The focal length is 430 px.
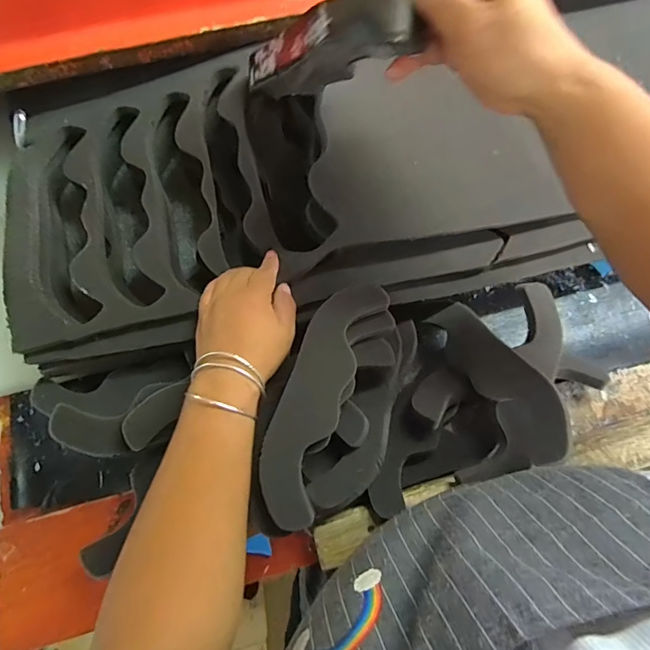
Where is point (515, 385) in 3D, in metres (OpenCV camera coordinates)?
(0.172, 0.054, 0.400)

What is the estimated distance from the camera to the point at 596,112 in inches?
10.08

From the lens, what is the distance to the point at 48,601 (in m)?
0.417

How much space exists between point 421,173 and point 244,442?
11.98 inches

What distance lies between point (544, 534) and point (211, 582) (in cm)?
21.6

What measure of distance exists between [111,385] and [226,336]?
7.07 inches

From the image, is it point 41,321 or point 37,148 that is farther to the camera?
point 37,148

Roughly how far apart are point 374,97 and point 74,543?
0.525m

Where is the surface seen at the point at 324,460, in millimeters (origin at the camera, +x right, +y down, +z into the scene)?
(-2, 126, 417)

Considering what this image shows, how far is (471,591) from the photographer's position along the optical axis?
203 mm

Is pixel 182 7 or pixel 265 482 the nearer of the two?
pixel 265 482

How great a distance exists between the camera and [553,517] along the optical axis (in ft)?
0.774

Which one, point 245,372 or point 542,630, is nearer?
point 542,630

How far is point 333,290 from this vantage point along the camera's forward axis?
17.84 inches

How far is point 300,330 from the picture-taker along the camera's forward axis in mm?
413

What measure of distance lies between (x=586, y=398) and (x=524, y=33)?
38.7 centimetres

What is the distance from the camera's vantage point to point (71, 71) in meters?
0.418

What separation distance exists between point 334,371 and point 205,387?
11.0cm

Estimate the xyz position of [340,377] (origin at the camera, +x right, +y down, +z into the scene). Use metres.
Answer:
(0.012, 0.045, 0.384)

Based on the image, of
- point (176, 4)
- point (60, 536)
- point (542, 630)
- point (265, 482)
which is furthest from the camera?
point (60, 536)

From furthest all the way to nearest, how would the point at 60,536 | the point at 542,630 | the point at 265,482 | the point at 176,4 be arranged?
the point at 60,536, the point at 176,4, the point at 265,482, the point at 542,630

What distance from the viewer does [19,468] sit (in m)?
0.447

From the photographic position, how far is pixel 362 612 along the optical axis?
9.34 inches
